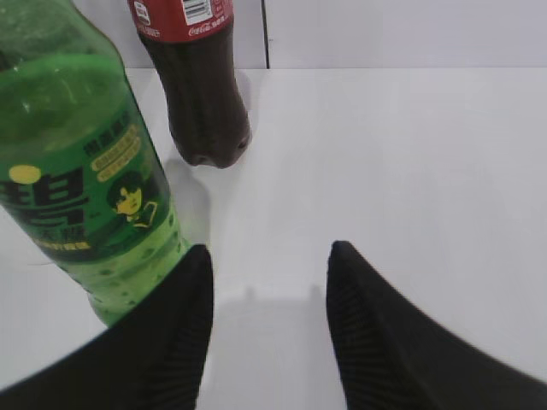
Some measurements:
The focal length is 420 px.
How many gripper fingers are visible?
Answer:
Two
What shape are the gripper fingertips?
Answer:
Tapered, with narrow tips
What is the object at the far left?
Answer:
A green bottle
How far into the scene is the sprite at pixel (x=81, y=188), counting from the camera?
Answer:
That's 138 millimetres.
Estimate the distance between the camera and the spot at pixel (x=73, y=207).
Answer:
It's roughly 142 millimetres from the lens.
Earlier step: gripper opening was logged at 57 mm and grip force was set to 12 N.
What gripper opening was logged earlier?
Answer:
The logged gripper opening was 57 mm.
